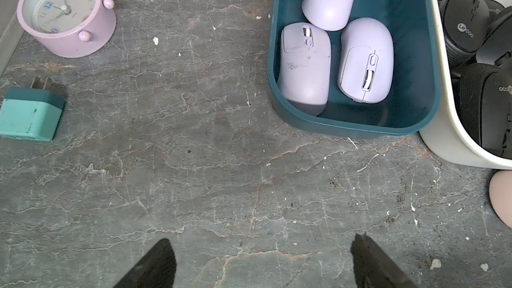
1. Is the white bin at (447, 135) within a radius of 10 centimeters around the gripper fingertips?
no
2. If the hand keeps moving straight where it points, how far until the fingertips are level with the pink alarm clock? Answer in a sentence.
To be level with the pink alarm clock, the gripper must still advance 22.9 centimeters.
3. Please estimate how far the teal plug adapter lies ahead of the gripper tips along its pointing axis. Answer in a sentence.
To be level with the teal plug adapter, the gripper must still advance 14.9 centimeters.
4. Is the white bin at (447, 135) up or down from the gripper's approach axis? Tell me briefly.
Move the gripper down.
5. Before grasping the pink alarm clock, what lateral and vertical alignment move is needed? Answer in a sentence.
You point straight at the pink alarm clock after moving 21.9 centimeters left and 6.4 centimeters up.
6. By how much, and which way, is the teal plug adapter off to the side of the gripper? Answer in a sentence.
In the left-right direction, the teal plug adapter is displaced from the claw by 22.6 centimeters left.
